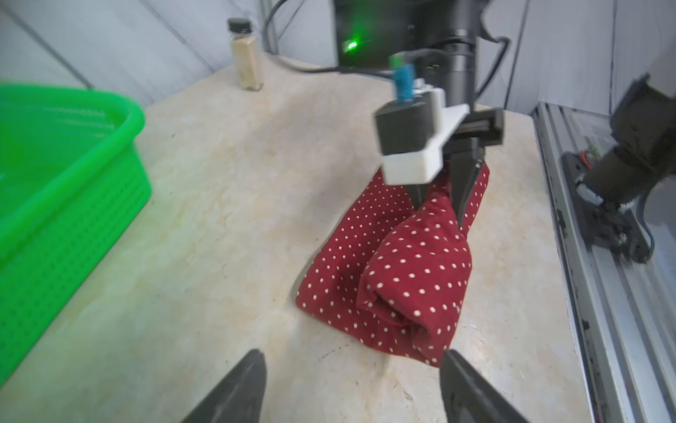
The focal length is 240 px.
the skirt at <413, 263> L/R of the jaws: Right.
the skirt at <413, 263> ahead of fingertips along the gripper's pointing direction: 6.9 cm.
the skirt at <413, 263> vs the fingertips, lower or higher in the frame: Higher.
